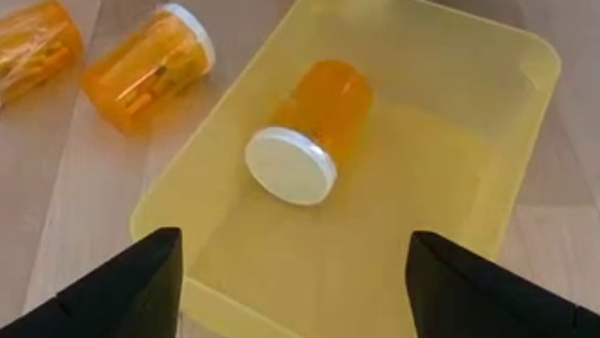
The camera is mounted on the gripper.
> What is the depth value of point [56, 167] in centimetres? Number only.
30.5
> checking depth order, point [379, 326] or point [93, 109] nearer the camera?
point [379, 326]
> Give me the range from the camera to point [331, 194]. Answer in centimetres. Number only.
30.5
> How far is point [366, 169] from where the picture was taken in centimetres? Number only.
31.6
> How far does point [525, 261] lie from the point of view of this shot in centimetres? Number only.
29.1
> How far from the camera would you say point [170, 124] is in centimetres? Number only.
32.8
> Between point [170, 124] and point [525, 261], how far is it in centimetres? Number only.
20.0
